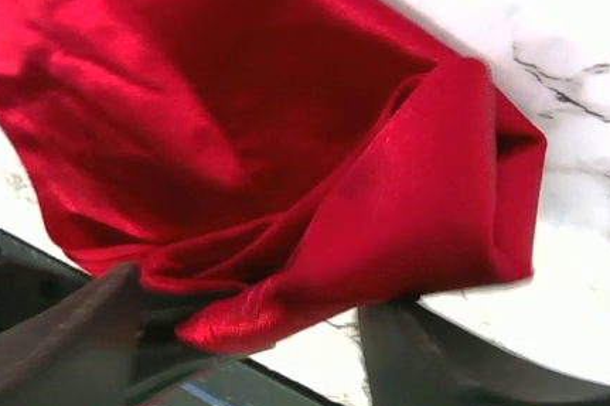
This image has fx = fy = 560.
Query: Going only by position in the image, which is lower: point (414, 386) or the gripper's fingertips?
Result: Point (414, 386).
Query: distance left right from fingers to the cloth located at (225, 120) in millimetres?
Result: 8 mm left.
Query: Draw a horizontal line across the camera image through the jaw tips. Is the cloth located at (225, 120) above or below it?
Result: Above.
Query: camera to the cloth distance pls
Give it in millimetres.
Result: 183 mm.
